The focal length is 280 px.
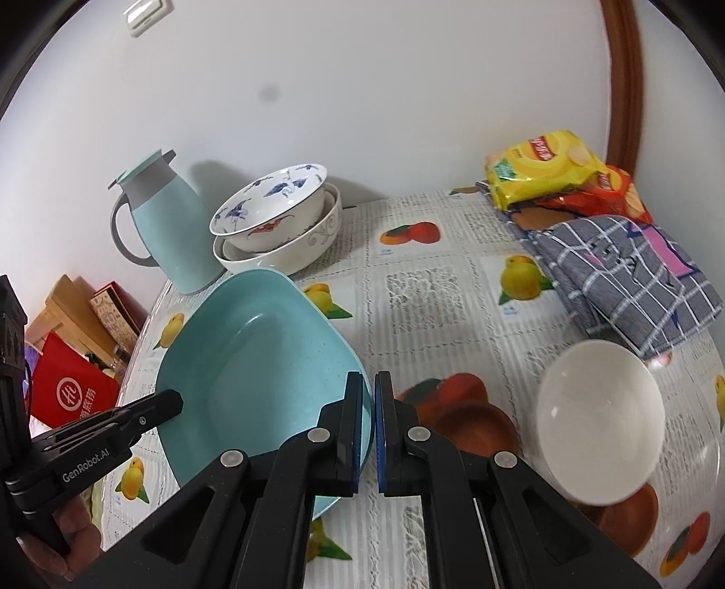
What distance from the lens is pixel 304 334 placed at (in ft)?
0.516

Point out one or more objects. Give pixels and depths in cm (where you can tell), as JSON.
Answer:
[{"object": "checked cloth", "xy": [635, 281]}, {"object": "brown saucer", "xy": [471, 426], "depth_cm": 18.7}, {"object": "plain white bowl", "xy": [598, 417]}]

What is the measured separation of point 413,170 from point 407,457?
1.498 ft

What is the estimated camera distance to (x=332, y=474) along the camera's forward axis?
6.6 cm

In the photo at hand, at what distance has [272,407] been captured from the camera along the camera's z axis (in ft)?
0.498

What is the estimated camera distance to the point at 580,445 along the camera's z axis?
6.38 inches

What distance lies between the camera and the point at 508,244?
32.3 centimetres

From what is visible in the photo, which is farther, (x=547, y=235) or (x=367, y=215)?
(x=367, y=215)

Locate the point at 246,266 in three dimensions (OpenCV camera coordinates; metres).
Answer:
(-0.144, -0.050, 0.306)

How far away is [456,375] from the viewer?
23.3 cm

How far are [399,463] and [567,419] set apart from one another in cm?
20.1

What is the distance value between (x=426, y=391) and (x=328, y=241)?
0.214 meters

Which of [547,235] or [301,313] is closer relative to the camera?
[301,313]

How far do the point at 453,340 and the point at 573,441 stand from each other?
15.1cm

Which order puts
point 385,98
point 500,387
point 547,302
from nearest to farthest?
point 500,387, point 547,302, point 385,98

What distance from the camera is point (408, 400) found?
229 millimetres

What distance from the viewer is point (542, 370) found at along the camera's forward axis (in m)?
0.214

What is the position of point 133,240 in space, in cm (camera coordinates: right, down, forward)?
(-54.4, -15.9, 46.4)
